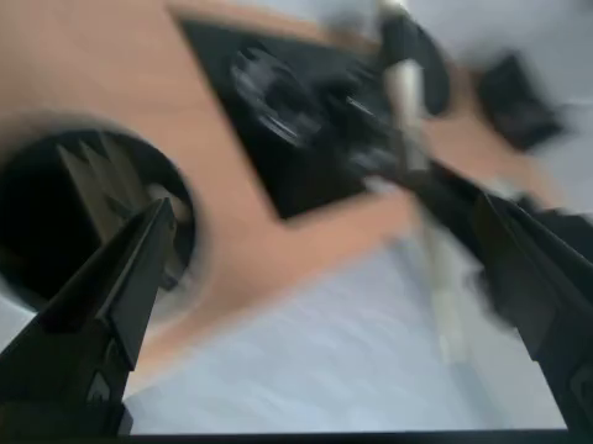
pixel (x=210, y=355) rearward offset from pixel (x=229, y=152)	27.1 inches
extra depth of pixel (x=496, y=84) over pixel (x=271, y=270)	41.5 inches
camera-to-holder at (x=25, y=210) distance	8.4 inches
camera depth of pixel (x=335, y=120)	35.4 inches
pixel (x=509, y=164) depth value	65.2 inches
